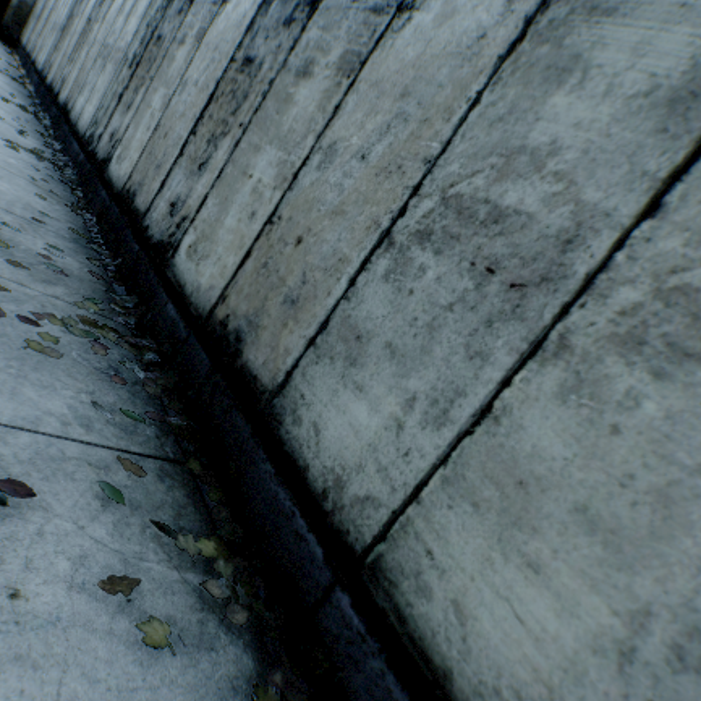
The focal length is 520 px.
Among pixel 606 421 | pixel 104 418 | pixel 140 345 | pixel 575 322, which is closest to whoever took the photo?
pixel 606 421

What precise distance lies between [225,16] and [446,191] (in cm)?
482

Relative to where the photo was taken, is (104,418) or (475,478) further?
(104,418)

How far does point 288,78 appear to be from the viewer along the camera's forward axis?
4459mm

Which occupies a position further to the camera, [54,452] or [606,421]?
[54,452]

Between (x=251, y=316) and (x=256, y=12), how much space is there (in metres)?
3.72

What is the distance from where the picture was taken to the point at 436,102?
3.10m

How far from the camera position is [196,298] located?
4.28 meters

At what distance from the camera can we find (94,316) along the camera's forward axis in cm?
428

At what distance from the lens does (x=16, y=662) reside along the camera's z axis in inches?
61.3

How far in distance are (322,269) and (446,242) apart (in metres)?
0.88

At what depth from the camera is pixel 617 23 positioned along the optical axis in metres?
2.47

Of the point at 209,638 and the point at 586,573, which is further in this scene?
the point at 209,638

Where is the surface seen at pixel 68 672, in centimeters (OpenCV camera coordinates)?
(-96, 109, 164)

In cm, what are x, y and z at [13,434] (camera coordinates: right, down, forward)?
(-169, 42, 244)

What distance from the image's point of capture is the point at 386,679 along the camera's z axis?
205 cm

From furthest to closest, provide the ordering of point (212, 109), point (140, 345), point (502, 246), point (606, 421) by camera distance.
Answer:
point (212, 109) → point (140, 345) → point (502, 246) → point (606, 421)

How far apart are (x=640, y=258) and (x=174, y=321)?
11.4 feet

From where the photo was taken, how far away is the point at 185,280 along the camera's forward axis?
454 cm

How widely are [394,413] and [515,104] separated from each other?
1643 mm

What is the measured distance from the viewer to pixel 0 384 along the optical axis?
2.71 metres

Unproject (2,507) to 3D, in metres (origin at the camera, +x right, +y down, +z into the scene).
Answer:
(-1.46, 0.66, 2.03)

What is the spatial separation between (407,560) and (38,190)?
6872 millimetres
